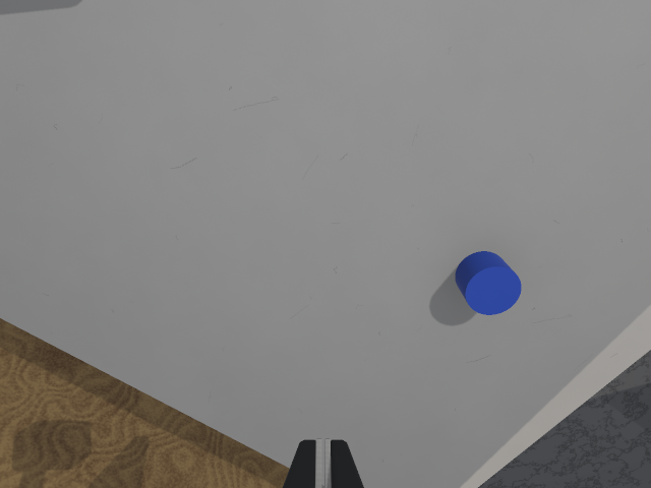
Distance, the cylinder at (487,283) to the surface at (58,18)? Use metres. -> approx 0.253 m
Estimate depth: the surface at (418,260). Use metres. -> The depth is 0.241 m.
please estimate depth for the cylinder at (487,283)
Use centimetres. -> About 22.3 cm from the camera.
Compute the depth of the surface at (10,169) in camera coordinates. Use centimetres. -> That's 22.4 cm.
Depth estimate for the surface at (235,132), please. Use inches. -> Roughly 8.5 in from the viewpoint.
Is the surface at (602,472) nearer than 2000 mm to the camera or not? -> yes
